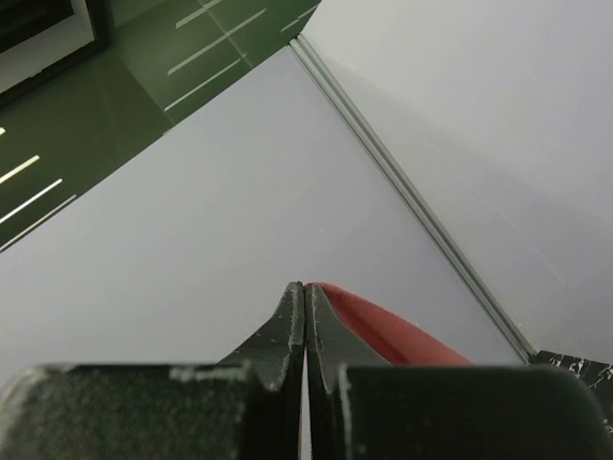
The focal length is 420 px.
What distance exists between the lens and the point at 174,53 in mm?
2549

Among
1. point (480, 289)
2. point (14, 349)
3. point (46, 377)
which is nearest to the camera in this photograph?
point (46, 377)

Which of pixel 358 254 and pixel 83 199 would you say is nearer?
pixel 83 199

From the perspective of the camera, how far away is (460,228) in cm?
92.0

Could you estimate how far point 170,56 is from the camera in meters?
2.539

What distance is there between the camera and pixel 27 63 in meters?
2.240

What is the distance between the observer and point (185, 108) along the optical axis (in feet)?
8.512

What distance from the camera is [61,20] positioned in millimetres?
2298

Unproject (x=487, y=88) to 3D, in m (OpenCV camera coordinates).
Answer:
(0.277, -0.217, 0.639)

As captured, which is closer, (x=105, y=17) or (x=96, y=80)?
(x=105, y=17)

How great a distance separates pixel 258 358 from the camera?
82mm

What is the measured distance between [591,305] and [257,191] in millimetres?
688

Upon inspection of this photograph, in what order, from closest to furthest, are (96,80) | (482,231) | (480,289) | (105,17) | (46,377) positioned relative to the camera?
(46,377)
(482,231)
(480,289)
(105,17)
(96,80)

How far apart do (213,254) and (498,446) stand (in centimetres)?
84.4

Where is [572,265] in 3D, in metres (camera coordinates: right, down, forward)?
(0.482, 0.064, 0.743)

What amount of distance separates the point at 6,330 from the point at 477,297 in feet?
3.236

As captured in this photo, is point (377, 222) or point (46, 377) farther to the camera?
point (377, 222)

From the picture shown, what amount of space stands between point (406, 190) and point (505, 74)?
1.249ft

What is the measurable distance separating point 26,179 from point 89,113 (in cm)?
50.9

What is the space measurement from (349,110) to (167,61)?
200.5 cm

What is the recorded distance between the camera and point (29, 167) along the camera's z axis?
2.338 metres

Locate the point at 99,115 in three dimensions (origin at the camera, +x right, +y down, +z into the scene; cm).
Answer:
(-120.6, -66.6, 244.8)

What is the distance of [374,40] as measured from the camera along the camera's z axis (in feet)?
2.461
